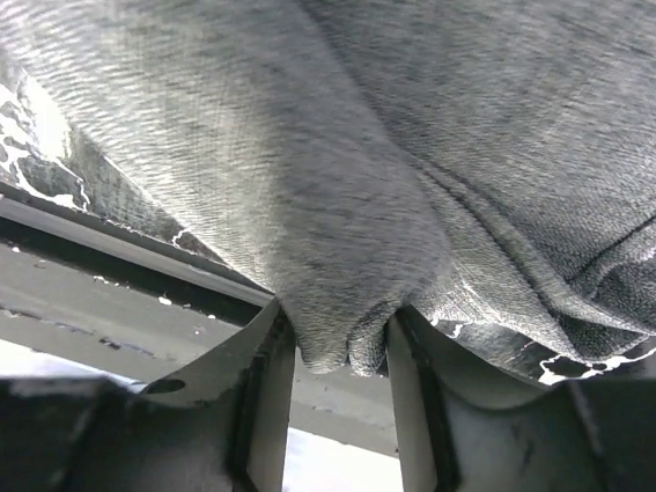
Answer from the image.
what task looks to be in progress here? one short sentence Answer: The gripper is grabbing a piece of fabric, maybe to move or fold it.
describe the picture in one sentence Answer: A close-up of two black gripper fingers pinching a gray cloth that lies on a black surface with white marble-like veins, next to a dark ledge.
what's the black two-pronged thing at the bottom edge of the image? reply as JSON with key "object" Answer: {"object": "gripper fingers"}
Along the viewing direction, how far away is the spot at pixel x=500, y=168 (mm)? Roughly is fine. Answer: Around 105 mm.
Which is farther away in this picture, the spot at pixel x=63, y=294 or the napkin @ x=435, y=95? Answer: The spot at pixel x=63, y=294.
